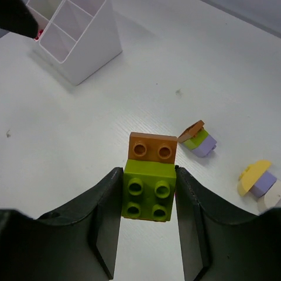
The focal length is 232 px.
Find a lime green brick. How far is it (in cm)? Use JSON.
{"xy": [149, 199], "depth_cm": 13.6}
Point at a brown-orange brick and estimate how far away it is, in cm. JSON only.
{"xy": [151, 146], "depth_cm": 14.8}
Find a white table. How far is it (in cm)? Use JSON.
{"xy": [51, 135], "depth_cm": 45.3}
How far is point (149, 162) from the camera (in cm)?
14.6
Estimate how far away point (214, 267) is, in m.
0.063
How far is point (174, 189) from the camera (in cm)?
13.4
